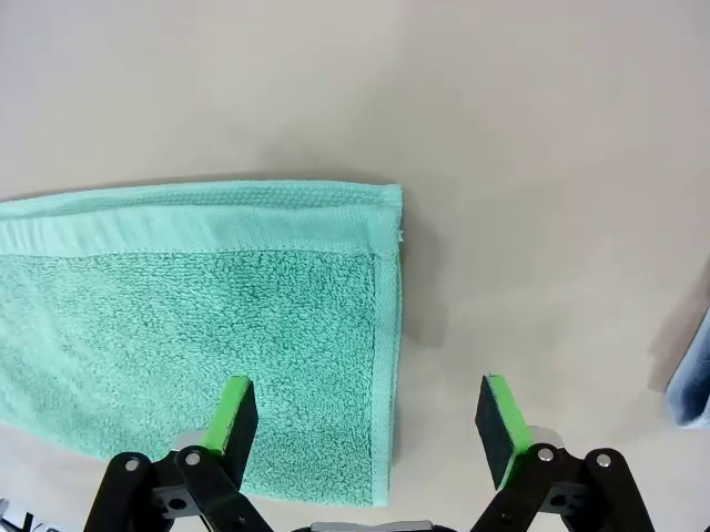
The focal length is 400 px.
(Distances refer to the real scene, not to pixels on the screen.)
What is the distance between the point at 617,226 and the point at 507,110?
67 millimetres

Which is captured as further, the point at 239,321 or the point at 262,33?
the point at 239,321

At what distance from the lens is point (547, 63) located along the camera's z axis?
4.54 inches

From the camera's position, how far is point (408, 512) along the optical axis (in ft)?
0.765

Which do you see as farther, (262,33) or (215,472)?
(262,33)

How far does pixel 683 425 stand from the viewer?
0.496ft

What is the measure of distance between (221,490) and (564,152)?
150 mm

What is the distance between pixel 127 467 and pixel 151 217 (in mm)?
100

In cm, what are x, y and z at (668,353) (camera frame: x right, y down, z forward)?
(16.7, 4.3, 16.5)

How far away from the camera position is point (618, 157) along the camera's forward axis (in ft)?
0.417

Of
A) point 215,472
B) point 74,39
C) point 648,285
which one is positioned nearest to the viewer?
point 215,472

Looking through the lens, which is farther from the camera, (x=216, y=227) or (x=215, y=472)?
(x=216, y=227)

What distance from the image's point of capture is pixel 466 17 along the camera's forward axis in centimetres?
11.2

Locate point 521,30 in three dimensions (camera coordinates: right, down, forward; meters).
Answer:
(0.057, -0.083, 0.111)

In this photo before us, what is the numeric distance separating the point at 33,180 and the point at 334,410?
0.608 ft

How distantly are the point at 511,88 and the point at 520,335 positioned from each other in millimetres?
103

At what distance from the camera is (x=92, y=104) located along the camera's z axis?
13.0cm

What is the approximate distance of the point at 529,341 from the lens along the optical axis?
0.166m

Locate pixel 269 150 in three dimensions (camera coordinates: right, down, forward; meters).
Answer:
(-0.031, -0.044, 0.137)

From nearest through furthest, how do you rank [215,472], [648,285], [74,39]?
[215,472], [74,39], [648,285]

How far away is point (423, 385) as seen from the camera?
7.09 inches

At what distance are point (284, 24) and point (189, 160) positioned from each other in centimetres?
6.1

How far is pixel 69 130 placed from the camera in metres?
0.135
